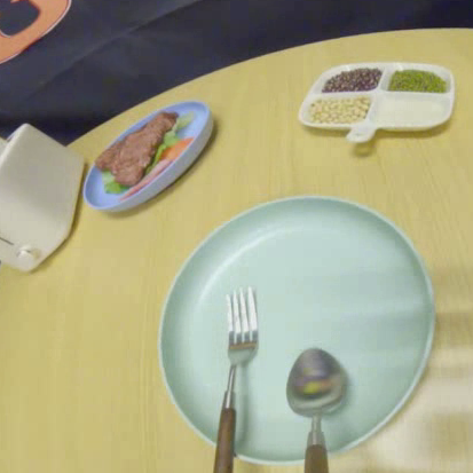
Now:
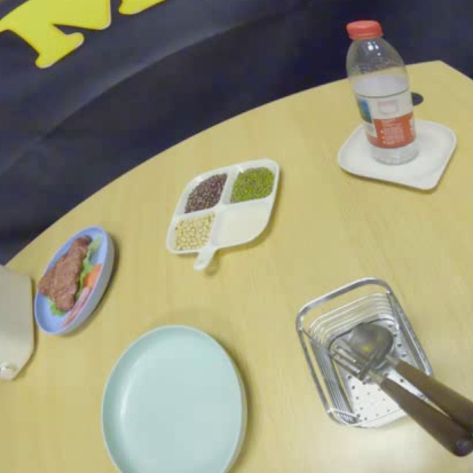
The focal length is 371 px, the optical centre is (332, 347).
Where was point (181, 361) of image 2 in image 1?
[320, 238]
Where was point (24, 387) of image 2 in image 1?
[45, 282]
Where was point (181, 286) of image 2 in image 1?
[314, 163]
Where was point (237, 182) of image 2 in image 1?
[397, 77]
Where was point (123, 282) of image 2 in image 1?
[221, 154]
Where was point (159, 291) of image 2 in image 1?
[280, 166]
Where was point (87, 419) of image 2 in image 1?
[126, 325]
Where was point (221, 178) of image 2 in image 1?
[373, 71]
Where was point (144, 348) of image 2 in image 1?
[254, 225]
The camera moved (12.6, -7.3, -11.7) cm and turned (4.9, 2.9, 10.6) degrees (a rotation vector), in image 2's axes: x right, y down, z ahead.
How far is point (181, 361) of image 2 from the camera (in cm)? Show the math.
Same point in image 1: (320, 238)
Lens distortion: too large to triangulate
Depth by eye ≈ 38.2 cm
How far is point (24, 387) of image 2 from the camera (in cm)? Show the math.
Same point in image 1: (45, 282)
Lens distortion: too large to triangulate
Depth by eye ≈ 47.0 cm
